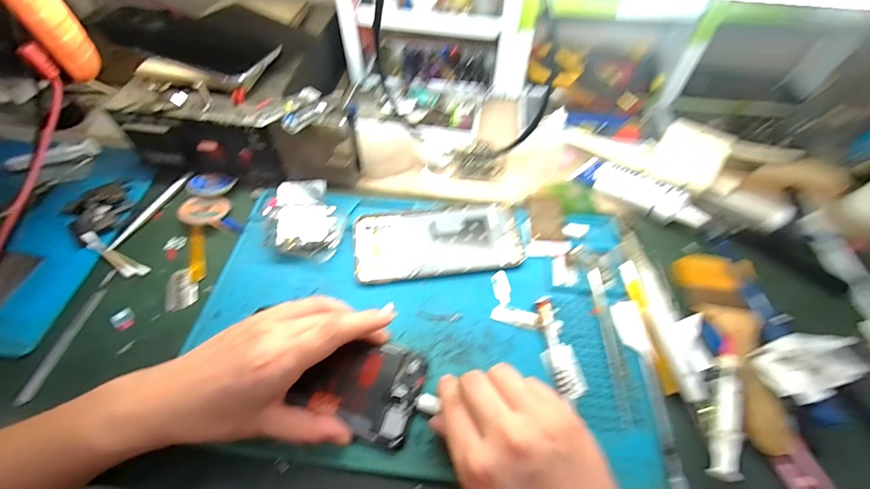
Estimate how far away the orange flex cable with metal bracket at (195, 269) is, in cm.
35.9
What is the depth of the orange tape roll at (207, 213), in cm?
38.7
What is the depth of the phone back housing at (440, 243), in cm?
36.7
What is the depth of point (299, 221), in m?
0.36
